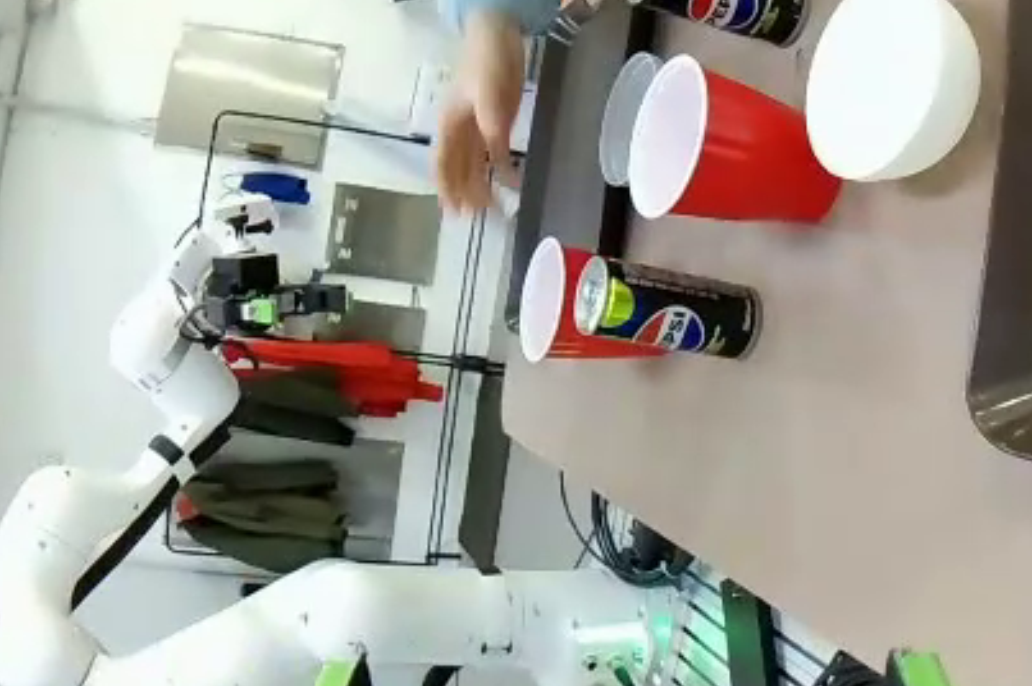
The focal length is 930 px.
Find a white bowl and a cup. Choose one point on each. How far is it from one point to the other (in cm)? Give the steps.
White bowl: pixel (894, 83), depth ≈ 43.1 cm
Cup: pixel (718, 149), depth ≈ 49.3 cm
Gap in the image plane ≈ 8.6 cm
Depth gap = 49.3 - 43.1 = 6.2 cm
Straight-line distance = sqrt(gap in the image plane^2 + depth gap^2) = sqrt(8.6^2 + 6.2^2) = 10.6 cm
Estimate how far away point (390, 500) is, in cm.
439.1
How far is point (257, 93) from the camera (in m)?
3.66
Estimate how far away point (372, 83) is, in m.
3.86
